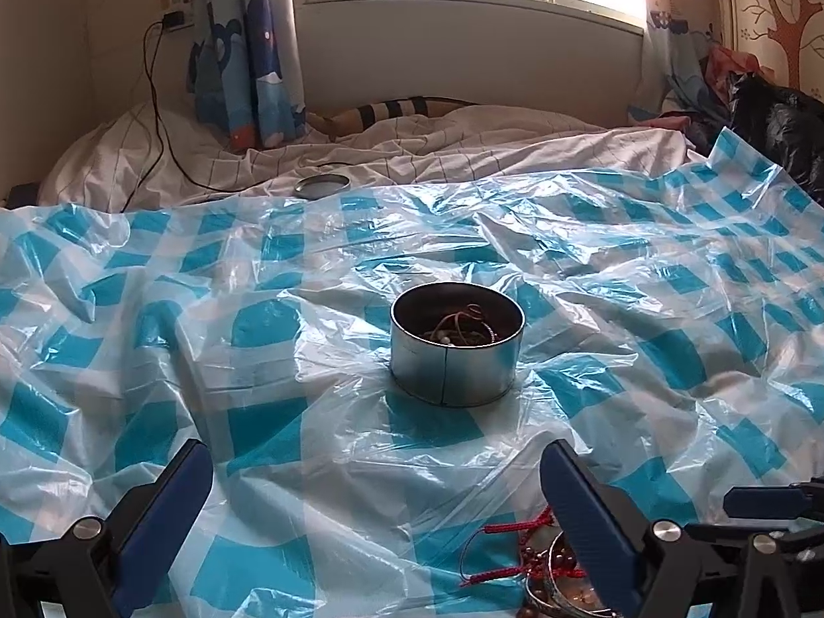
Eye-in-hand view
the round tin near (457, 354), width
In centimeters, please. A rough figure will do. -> Close to 9 centimeters.
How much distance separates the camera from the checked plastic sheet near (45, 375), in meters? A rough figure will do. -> The camera is 0.27 meters from the checked plastic sheet near (45, 375).
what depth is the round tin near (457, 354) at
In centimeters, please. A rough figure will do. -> Close to 26 centimeters.
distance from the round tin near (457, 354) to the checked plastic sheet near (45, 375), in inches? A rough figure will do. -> Roughly 13 inches in a straight line.
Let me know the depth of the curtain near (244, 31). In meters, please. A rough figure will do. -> It's roughly 0.68 meters from the lens.
